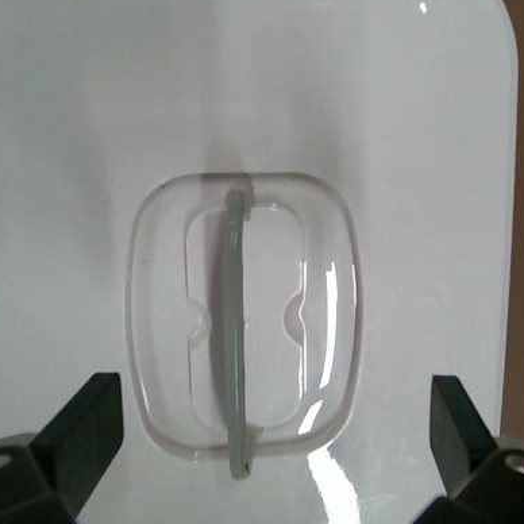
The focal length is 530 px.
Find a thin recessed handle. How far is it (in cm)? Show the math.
Pixel: (241, 196)
Edges: (235, 477), (238, 182)
Apparent size = √((238 − 235)² + (477 − 182)²) = 295 px
True size ≈ 12.7 cm
Distance from the camera = focal length × true size ÷ apparent size = 530 × 12.7 ÷ 295 = 22.8 cm
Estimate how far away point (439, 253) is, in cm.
22.9
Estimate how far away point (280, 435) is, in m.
0.235
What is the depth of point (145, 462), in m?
0.226
